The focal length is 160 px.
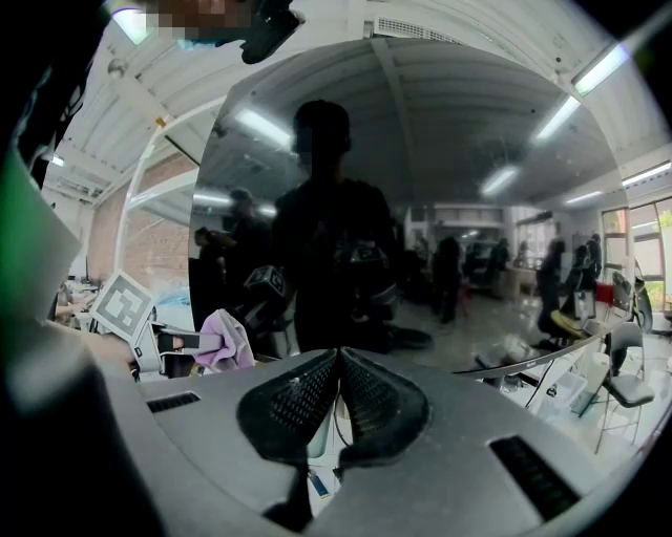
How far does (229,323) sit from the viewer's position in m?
0.219

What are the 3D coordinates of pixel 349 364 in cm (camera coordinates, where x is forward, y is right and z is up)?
(9.6, 0.6, -6.1)

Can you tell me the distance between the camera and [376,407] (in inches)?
2.65

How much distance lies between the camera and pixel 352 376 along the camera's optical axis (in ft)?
0.306

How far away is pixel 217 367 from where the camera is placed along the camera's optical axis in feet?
0.607

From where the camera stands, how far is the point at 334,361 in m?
0.099

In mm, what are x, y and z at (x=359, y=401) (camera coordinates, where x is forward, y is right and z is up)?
(82, 12, -81)

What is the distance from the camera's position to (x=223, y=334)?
21.1 centimetres

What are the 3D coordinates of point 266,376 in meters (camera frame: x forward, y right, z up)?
(0.063, -0.035, -0.049)

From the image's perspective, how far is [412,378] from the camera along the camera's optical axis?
6.3 centimetres

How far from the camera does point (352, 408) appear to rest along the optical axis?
3.48 inches

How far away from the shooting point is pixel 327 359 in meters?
0.094
